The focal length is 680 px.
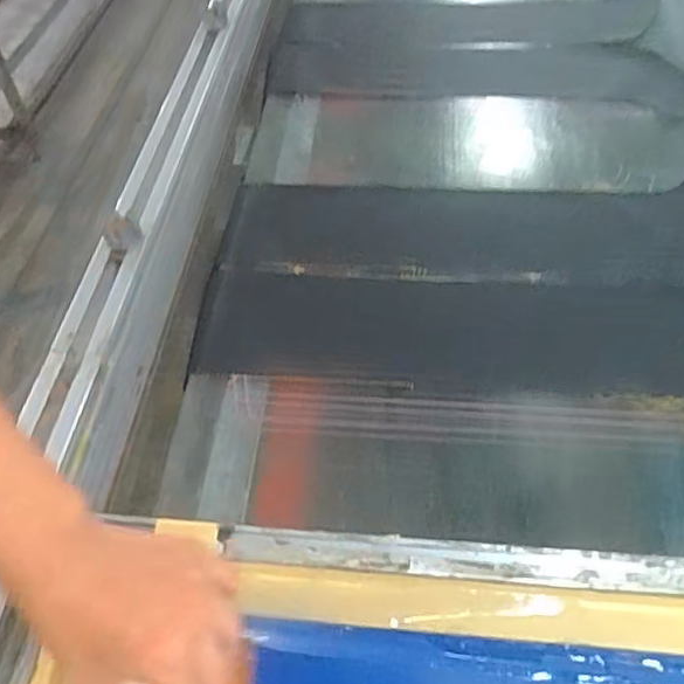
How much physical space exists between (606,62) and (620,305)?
417 millimetres

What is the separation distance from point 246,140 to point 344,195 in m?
0.272

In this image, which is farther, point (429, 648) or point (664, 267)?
point (664, 267)

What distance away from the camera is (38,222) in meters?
1.865

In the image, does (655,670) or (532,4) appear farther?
(532,4)

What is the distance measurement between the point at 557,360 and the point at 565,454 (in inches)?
3.68

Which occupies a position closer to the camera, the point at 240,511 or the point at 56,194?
the point at 240,511

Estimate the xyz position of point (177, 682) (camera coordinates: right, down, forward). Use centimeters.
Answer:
(-8.3, 17.0, 34.5)

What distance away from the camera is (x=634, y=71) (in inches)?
33.52

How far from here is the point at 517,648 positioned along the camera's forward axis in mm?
464

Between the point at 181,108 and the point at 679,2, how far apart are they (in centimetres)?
74.7

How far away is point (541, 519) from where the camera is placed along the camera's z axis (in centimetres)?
53.1

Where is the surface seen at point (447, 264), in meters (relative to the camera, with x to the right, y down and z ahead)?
(0.106, -0.079, 0.686)

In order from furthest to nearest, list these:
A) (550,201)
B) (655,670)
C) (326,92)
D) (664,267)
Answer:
(326,92)
(550,201)
(664,267)
(655,670)

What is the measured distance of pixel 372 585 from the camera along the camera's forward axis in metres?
0.495

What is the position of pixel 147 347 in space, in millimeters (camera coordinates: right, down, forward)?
(-186, 5, 648)

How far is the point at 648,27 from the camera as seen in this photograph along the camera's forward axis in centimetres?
92.5

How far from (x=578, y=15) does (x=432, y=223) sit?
50.3cm

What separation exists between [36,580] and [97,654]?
4.9 cm

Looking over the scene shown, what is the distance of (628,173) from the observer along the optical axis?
0.758m

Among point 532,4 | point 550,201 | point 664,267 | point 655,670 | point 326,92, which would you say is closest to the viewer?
point 655,670

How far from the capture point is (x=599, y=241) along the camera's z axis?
679 millimetres

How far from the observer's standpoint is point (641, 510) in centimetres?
52.6
